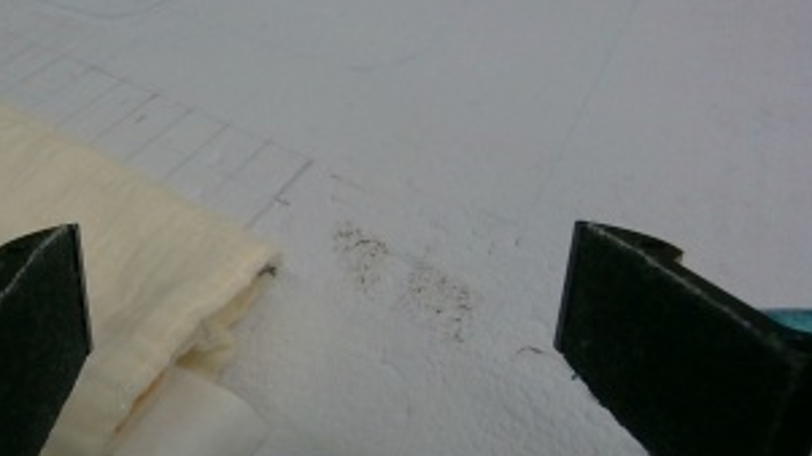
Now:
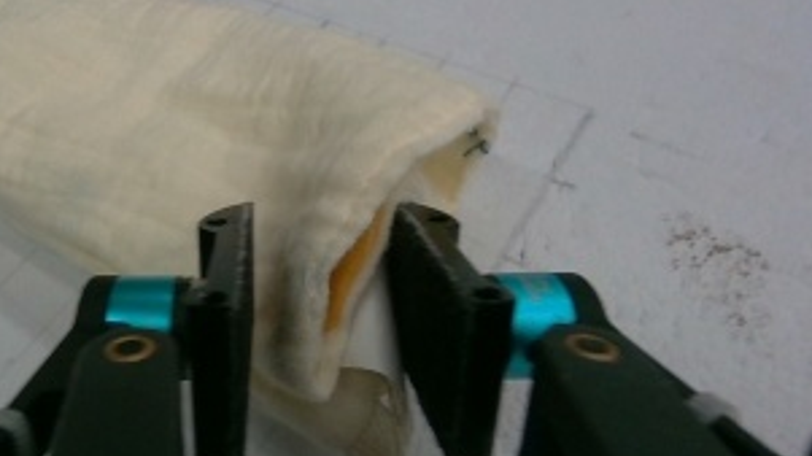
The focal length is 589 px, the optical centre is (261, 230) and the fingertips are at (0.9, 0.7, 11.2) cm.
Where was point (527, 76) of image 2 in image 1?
[278, 137]
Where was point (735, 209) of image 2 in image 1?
[378, 220]
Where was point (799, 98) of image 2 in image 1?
[431, 161]
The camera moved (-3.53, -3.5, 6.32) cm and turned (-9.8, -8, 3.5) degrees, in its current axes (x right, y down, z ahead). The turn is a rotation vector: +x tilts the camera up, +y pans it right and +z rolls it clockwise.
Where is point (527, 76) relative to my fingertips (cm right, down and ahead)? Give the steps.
Same point in image 1: (278, 137)
Lens distortion: small
Without the rotation = (278, 137) rotated by (9.8, 8, -3.5) degrees = (355, 24)
Disparity in x = 355 - 527 = -172 px
Pixels from centre = 355 - 261 = 94 px
Depth = (focal length * move right - pixels from centre * move ahead) / disparity = (589 * (-3.53) - 94 * 6.32) / (-172) = (-2079.17 - 594.08) / (-172) = -2673.25 / (-172) = 15.5 cm
Right of the camera = (x - centre x) * depth / focal length = (527 - 261) * 15.5 / 589 = 7.0 cm
Down from the camera = (y - centre y) * depth / focal length = (76 - 230) * 15.5 / 589 = -4.1 cm
From the fingertips = (right, down, depth) - fingertips = (7.0, -4.1, 15.5) - (0.9, 0.7, 11.2) = (6.1, -4.8, 4.3) cm
Is that point where the fingertips would close? no
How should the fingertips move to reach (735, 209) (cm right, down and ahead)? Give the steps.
Same point in image 1: (378, 220)
Lens distortion: small
Without the rotation = (378, 220) rotated by (9.8, 8, -3.5) degrees = (466, 105)
Disparity in x = 466 - 735 = -269 px
Pixels from centre = 466 - 261 = 205 px
Depth = (focal length * move right - pixels from centre * move ahead) / disparity = (589 * (-3.53) - 205 * 6.32) / (-269) = (-2079.17 - 1295.6) / (-269) = -3374.77 / (-269) = 12.5 cm
Right of the camera ~ 10.2 cm
Down from the camera ~ -0.5 cm
From the fingertips = (right, down, depth) - fingertips = (10.2, -0.5, 12.5) - (0.9, 0.7, 11.2) = (9.3, -1.2, 1.3) cm
Is that point where the fingertips would close? no
